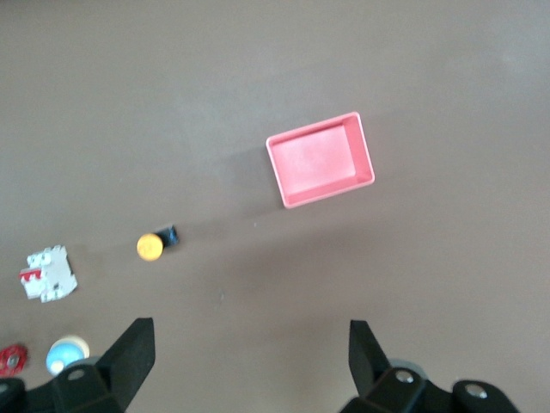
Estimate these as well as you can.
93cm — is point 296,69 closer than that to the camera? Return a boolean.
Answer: true
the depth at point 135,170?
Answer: approx. 55.2cm
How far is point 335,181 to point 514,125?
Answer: approx. 32.6cm
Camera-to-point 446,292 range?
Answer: approx. 60.8cm
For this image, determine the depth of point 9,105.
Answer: approx. 52.8cm
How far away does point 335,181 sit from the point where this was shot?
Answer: approx. 56.3cm
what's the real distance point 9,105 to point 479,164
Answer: approx. 79.0cm
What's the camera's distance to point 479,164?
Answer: approx. 57.6cm
